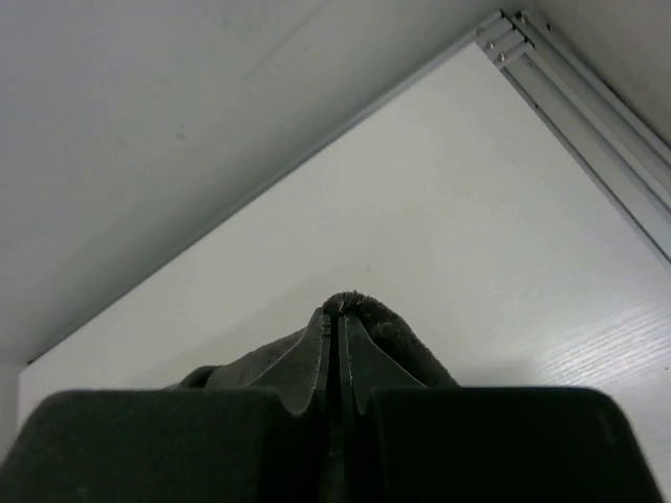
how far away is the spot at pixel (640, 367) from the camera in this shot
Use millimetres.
373 millimetres

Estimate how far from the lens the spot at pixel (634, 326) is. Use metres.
0.384 metres

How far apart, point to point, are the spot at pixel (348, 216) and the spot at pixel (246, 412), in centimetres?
54.8 centimetres

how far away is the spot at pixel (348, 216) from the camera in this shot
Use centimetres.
57.8 centimetres

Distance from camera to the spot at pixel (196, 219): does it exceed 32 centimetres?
Yes

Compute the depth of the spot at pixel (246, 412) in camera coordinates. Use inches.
1.3 inches

